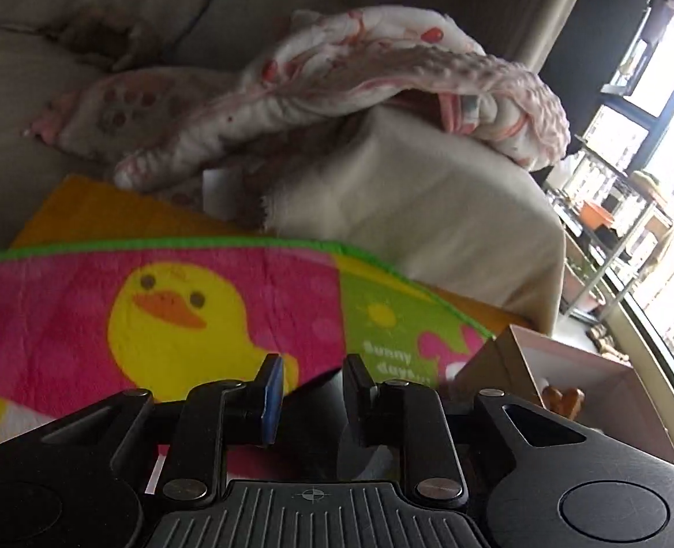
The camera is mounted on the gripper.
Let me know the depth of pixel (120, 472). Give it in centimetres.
6.4 centimetres
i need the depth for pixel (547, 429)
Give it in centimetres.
8.0 centimetres
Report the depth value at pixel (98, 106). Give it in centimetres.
47.6 centimetres
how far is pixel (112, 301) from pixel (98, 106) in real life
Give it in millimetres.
387 millimetres
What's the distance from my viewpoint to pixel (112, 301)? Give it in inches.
9.1 inches
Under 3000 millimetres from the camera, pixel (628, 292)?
yes
